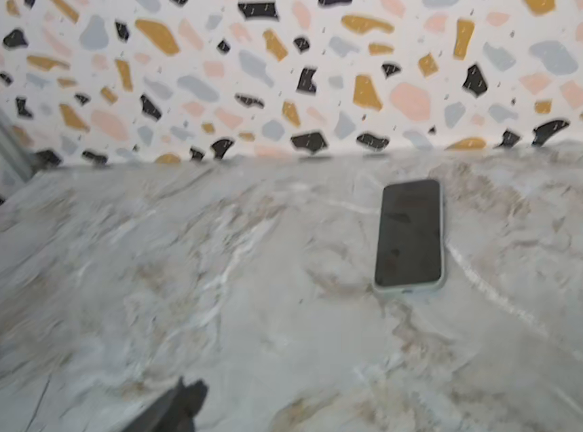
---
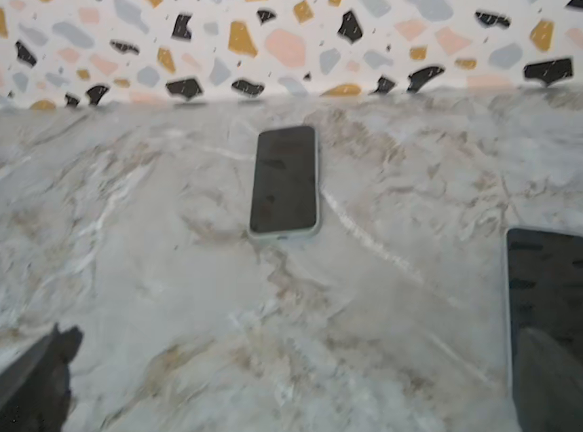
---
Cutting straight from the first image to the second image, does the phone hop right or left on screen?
left
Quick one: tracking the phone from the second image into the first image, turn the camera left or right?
right
